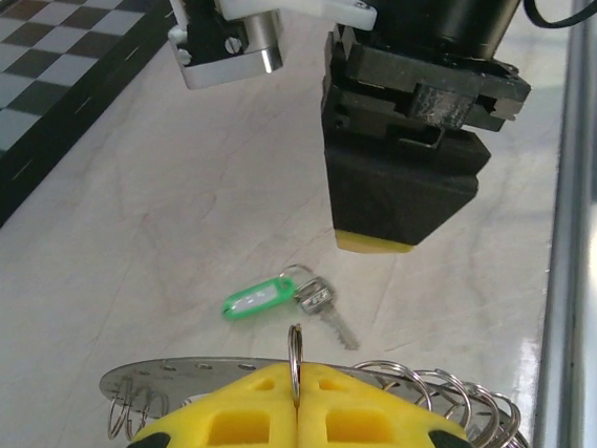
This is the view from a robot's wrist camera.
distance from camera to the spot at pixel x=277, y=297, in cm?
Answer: 26.1 cm.
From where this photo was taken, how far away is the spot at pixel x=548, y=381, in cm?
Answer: 22.5 cm.
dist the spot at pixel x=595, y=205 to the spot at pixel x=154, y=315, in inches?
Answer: 12.2 in.
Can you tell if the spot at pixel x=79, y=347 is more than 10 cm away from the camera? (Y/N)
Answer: Y.
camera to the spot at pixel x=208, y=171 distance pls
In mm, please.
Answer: 335 mm.
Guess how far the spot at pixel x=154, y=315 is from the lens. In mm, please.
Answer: 265 mm.
